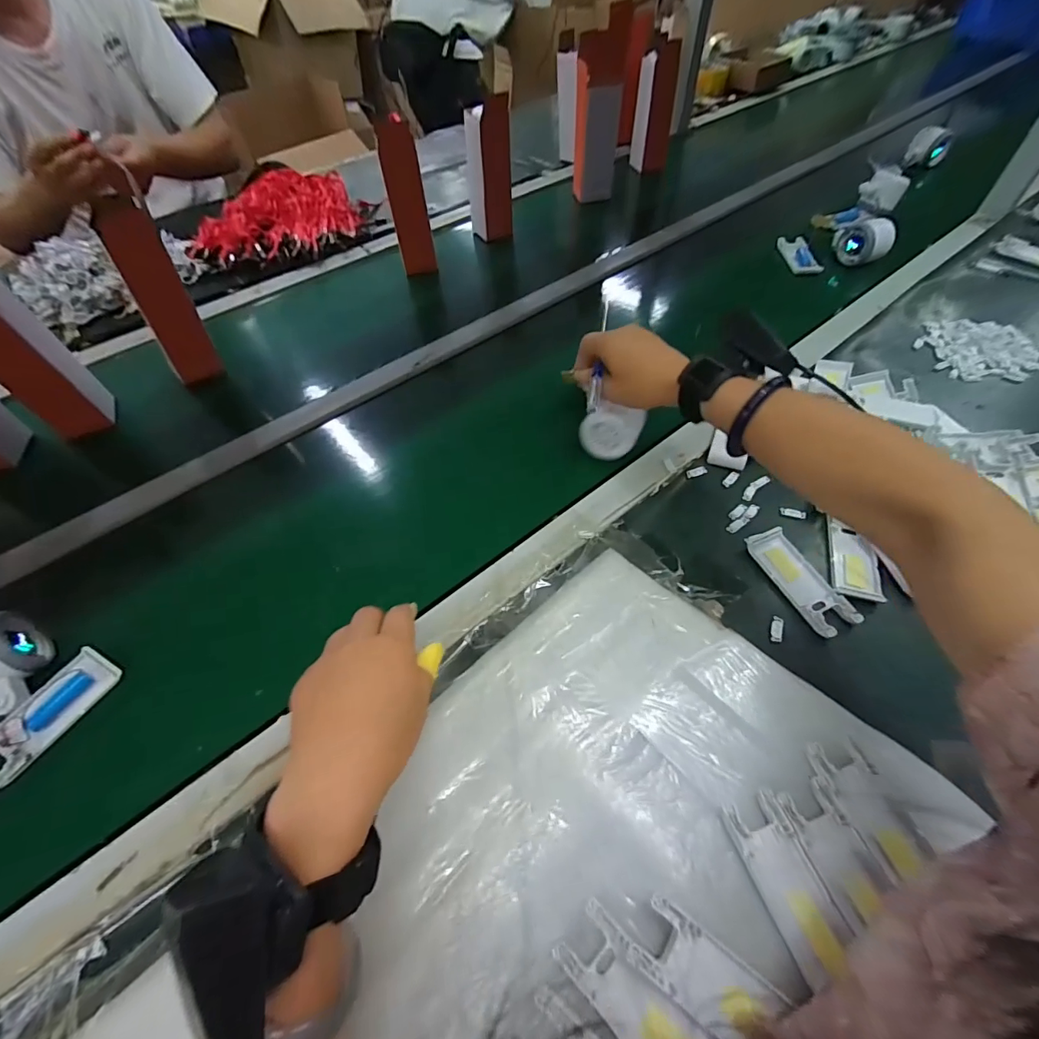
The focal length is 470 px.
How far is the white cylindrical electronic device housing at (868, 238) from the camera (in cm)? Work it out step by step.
Endpoints: (832, 242), (895, 242)
Physical size: about 10.0 cm
Apparent size = 895 - 832 = 63 px
Depth = focal length * physical size / apparent size = 470 * 10.0 / 63 = 74.6 cm
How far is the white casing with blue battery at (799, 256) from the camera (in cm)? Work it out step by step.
Endpoints: (783, 237), (807, 275)
Physical size: about 7.4 cm
Apparent size = sqrt((807 - 783)^2 + (275 - 237)^2) = 45 px
Depth = focal length * physical size / apparent size = 470 * 7.4 / 45 = 77.3 cm
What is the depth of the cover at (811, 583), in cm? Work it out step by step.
Endpoints: (748, 537), (837, 633)
Physical size: about 12.1 cm
Apparent size = sqrt((837 - 748)^2 + (633 - 537)^2) = 131 px
Depth = focal length * physical size / apparent size = 470 * 12.1 / 131 = 43.4 cm
